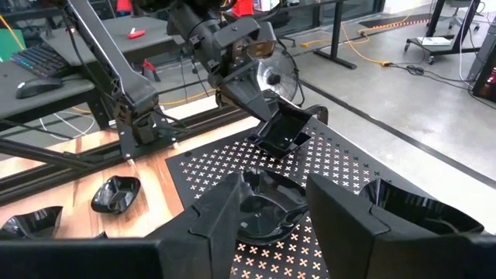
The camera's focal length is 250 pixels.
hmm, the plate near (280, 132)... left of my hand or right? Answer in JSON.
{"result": "right"}
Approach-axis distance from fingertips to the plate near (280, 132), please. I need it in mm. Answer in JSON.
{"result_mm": 218}
